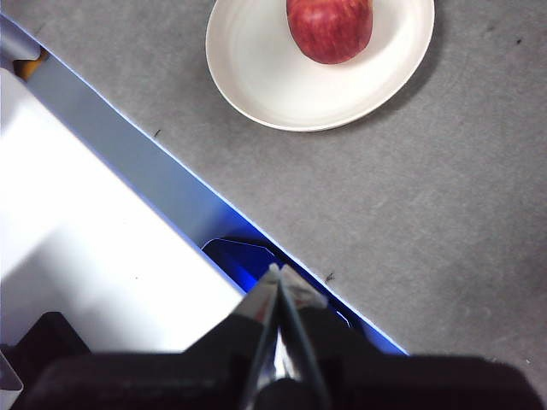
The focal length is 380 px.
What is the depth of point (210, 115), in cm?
37.2
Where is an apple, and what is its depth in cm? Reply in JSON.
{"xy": [331, 30], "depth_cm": 29.7}
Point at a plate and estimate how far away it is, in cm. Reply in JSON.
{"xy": [287, 91], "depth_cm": 35.5}
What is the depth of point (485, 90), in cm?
31.5
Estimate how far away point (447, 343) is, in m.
0.281
